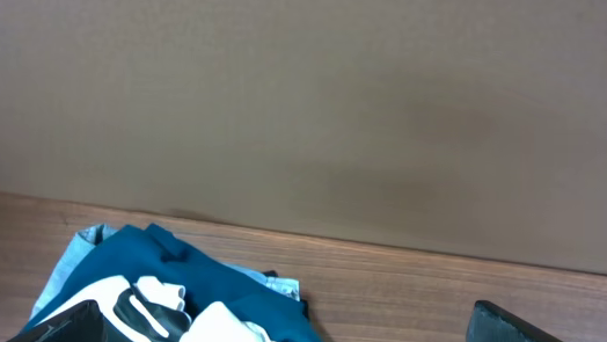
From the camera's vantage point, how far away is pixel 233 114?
0.31m

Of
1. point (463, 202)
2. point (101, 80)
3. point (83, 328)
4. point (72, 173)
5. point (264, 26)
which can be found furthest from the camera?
point (72, 173)

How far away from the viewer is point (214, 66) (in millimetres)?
271

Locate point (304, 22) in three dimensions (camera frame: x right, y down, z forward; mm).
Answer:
(0, -91, 235)

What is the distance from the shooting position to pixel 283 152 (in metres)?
0.35

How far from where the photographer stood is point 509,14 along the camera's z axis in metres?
0.22

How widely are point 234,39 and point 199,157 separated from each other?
15.1cm

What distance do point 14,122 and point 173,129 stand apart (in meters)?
0.17

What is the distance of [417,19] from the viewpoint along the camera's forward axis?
0.740 ft

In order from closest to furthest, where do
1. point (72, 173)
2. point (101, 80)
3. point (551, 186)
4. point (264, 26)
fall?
point (264, 26)
point (101, 80)
point (551, 186)
point (72, 173)

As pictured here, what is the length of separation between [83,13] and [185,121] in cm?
11.0

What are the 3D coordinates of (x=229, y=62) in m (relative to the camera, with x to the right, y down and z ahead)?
(-0.052, -0.077, 0.267)

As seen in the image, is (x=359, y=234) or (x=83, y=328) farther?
(x=359, y=234)

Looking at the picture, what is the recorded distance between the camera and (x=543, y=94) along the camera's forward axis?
0.856 feet

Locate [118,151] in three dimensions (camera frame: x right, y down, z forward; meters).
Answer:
(-0.189, -0.020, 0.376)

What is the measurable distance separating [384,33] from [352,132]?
0.312 ft

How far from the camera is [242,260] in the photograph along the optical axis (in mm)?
468

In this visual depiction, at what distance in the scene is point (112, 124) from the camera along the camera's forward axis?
0.34 metres

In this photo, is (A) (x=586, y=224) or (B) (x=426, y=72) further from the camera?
(A) (x=586, y=224)

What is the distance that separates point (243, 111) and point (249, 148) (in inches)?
1.98

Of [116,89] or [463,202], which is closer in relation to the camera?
[116,89]

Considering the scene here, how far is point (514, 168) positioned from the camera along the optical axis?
0.33m

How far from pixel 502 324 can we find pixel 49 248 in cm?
53.0
